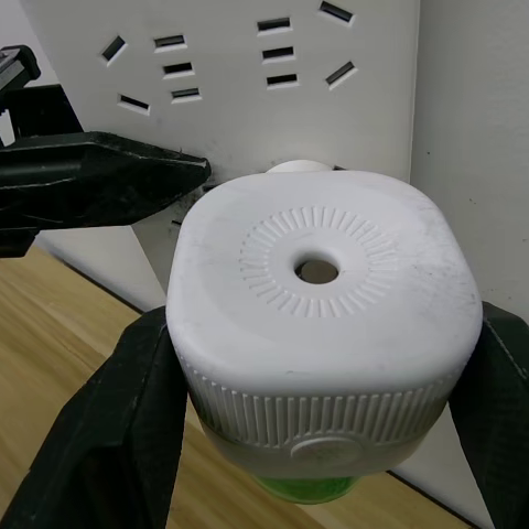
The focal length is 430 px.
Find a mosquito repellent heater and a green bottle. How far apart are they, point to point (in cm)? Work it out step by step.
Mosquito repellent heater: pixel (322, 302), depth ≈ 7.3 cm
Green bottle: pixel (303, 488), depth ≈ 9.2 cm
Offset across the image ≈ 4.2 cm
Depth offset = 9.2 − 7.3 = 1.9 cm
Total distance = √(offset across the image² + depth offset²) = √(4.2² + 1.9²) = 4.6 cm
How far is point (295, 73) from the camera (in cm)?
10.3
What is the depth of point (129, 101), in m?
0.111
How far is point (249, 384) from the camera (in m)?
0.065
